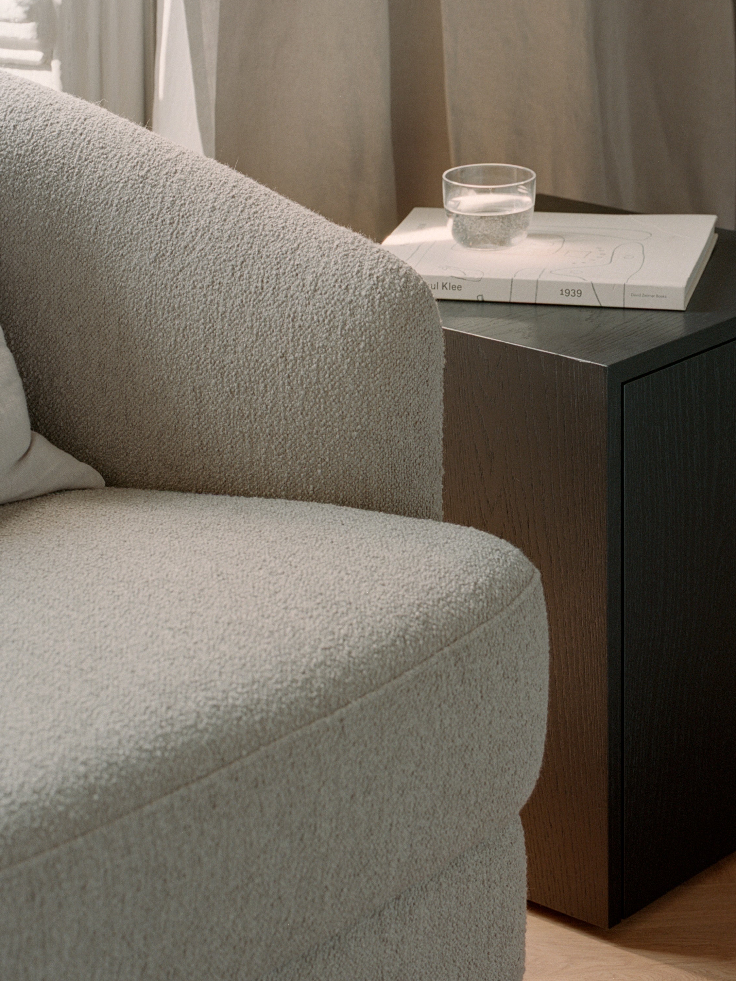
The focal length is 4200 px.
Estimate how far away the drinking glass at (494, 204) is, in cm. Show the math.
Edges: (443, 204), (534, 204)
True span: about 7.8 cm
Span in the image = 534 - 443 = 91 px
Distance = focal length * true span / span in the image = 4200 * 7.8 / 91 = 360.0 cm
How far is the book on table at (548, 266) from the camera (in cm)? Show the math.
Edges: (384, 245), (710, 253)
True span: about 27.8 cm
Span in the image = sqrt((710 - 384)^2 + (253 - 245)^2) = 326 px
Distance = focal length * true span / span in the image = 4200 * 27.8 / 326 = 358.2 cm
